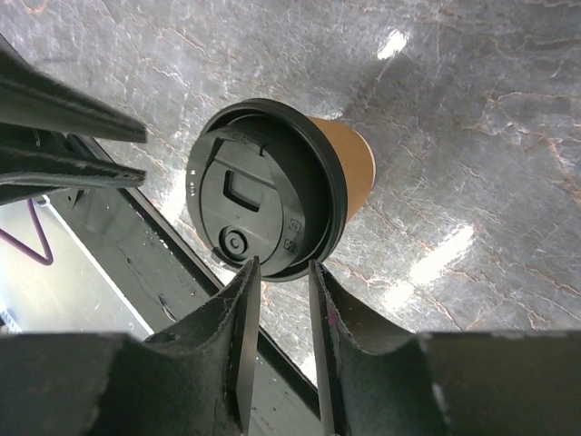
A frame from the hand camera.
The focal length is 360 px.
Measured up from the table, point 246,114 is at 95 millimeters.
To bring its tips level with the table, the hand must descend 114 millimeters.
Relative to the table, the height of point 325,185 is 98 millimeters.
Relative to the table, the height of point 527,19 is 0 millimeters.
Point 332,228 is 99 millimeters above the table.
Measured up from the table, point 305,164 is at 103 millimeters.
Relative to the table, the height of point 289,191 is 112 millimeters.
